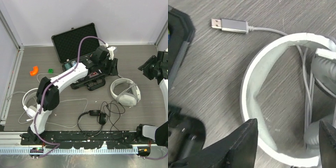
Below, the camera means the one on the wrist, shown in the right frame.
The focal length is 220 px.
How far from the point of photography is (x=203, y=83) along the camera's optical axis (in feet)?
0.95

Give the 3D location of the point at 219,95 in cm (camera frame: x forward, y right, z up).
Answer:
(29.5, -4.1, -1.6)

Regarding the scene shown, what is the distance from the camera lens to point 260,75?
0.28m

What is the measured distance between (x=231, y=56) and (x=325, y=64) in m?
0.13

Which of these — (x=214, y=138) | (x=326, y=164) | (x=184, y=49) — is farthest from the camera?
(x=214, y=138)

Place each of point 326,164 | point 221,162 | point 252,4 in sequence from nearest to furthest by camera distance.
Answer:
point 221,162 < point 326,164 < point 252,4

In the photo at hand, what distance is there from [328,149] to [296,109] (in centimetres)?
22.8

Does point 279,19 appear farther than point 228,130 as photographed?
Yes

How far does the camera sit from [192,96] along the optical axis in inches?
11.25

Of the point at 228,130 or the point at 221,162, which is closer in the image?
the point at 221,162

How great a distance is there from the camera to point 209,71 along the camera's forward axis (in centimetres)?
29.3

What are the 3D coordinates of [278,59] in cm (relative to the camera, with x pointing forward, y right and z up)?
(32.2, 4.0, 3.7)

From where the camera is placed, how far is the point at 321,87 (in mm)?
334

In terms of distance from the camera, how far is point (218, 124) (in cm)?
29.3

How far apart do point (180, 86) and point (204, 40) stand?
0.07m

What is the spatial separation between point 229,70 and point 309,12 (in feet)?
0.53

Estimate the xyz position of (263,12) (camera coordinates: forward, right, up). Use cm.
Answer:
(31.8, 1.8, 10.3)

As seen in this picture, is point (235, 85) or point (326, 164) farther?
point (235, 85)

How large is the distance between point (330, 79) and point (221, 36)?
0.15 metres

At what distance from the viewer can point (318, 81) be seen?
32.8cm

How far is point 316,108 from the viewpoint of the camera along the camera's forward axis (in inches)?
13.33

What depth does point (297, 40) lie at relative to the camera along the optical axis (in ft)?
0.88

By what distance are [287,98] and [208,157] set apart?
0.821 feet
